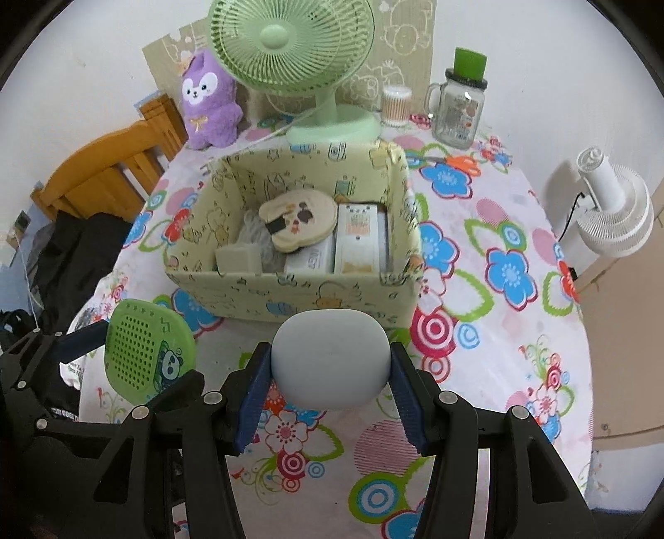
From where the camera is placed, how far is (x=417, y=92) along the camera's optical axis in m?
0.404

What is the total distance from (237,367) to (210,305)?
0.069 metres

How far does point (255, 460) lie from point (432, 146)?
20.41 inches

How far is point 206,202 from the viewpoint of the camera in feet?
0.727

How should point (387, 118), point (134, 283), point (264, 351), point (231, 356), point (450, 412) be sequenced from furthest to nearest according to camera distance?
point (387, 118) → point (134, 283) → point (231, 356) → point (264, 351) → point (450, 412)

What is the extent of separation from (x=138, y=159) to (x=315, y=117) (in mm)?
520

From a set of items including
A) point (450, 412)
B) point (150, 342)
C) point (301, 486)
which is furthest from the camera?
point (301, 486)

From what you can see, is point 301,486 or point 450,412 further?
point 301,486

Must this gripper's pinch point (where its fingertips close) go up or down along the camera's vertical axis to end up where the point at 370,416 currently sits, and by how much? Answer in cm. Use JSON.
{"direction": "down", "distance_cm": 8.3}

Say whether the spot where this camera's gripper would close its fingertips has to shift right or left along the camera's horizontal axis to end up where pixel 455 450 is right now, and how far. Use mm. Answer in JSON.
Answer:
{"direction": "right", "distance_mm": 32}

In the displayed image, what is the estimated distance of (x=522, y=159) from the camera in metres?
0.490

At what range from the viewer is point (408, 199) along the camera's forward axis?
7.45 inches

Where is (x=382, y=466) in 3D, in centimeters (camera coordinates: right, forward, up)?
(4.7, 18.4, -16.4)

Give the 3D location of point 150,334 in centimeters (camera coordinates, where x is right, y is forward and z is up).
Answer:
(-11.6, 13.3, -3.3)

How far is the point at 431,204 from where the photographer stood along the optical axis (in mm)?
315

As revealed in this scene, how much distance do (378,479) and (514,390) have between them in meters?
0.163

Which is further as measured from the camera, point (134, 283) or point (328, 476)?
point (134, 283)

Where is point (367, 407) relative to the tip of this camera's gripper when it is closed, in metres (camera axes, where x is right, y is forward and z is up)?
(0.033, 0.083, -0.076)

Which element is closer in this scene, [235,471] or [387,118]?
[235,471]

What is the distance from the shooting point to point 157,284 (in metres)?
0.296

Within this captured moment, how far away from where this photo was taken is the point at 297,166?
0.825ft

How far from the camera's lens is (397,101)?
1.208ft

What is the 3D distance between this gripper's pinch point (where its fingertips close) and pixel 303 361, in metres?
0.023

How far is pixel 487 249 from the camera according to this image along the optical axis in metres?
0.276

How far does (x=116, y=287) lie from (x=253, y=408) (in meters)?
0.382

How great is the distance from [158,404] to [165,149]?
0.652 meters

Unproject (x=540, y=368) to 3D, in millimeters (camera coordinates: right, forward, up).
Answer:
(235, 201, -94)
